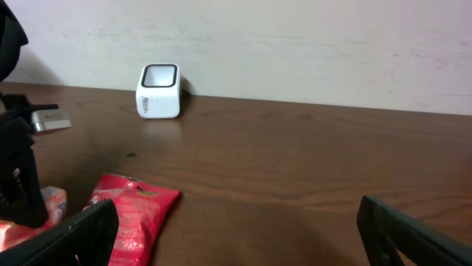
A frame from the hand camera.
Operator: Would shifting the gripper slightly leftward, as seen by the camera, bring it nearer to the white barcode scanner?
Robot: yes
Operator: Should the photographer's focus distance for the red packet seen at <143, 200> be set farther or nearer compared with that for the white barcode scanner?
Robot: nearer
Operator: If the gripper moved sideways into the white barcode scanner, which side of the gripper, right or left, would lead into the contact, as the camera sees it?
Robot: left
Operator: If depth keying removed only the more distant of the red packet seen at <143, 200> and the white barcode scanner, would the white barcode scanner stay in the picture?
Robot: no
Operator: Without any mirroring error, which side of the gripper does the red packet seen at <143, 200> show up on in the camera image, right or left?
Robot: left
